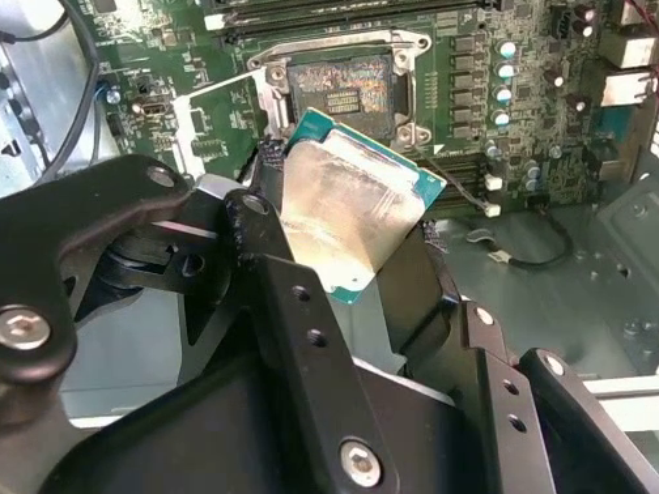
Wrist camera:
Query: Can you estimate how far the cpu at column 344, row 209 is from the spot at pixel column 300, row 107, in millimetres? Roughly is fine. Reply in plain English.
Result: The distance is about 176 mm.
